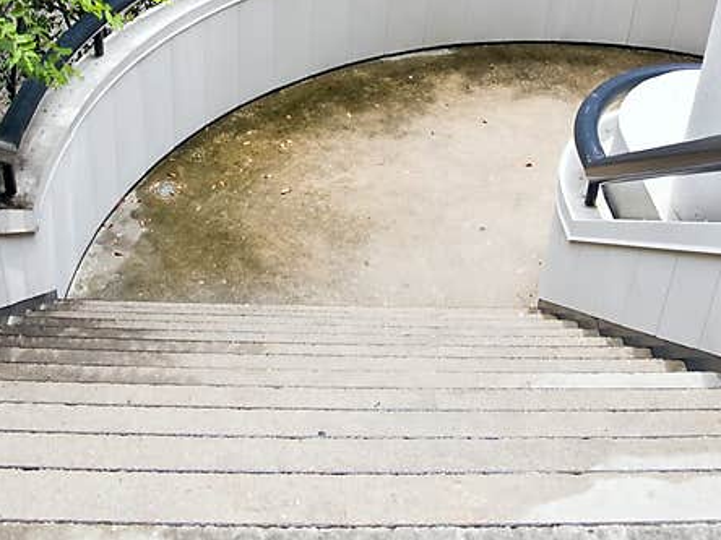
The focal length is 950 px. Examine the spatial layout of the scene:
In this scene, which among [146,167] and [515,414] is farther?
[146,167]

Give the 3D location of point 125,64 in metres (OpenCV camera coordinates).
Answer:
(-1.28, -1.12, 5.04)

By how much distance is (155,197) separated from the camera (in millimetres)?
5795

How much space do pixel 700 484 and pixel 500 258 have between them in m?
3.84

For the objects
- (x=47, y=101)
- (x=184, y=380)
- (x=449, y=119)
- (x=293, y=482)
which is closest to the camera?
(x=293, y=482)

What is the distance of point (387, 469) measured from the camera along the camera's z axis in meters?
2.02

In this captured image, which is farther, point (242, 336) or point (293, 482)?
point (242, 336)

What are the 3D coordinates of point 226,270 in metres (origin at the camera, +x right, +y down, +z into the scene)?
(-0.76, -0.01, 5.37)

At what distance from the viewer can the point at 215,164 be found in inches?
239

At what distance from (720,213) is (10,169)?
9.17 ft

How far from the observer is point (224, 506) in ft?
5.68

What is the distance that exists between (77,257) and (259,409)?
295 cm

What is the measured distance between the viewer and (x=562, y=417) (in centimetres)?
250

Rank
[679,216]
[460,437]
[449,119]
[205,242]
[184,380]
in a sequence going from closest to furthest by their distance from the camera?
[460,437] < [184,380] < [679,216] < [205,242] < [449,119]

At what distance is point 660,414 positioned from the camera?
98.9 inches

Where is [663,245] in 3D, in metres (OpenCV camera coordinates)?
(1.14, -0.10, 3.59)

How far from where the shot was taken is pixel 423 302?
209 inches

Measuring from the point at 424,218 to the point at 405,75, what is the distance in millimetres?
1643

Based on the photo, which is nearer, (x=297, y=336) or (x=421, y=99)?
(x=297, y=336)

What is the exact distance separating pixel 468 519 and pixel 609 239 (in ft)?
8.60

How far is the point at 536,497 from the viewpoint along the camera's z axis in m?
1.79

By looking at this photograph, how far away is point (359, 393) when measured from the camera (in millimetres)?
2712

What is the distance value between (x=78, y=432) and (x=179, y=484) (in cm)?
52
